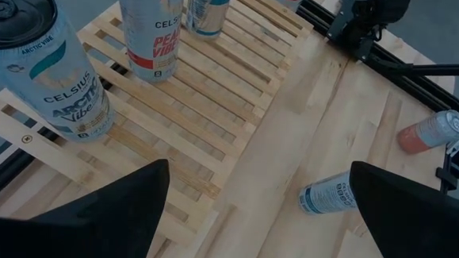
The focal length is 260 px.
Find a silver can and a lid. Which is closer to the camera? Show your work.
Silver can: at (325, 198), depth ~ 41.1 cm
Lid: at (22, 5), depth ~ 14.6 cm
Depths: 14.6 < 41.1
Closer to the camera: lid
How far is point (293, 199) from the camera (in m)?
0.495
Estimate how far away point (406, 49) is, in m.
0.774
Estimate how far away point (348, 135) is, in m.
0.594
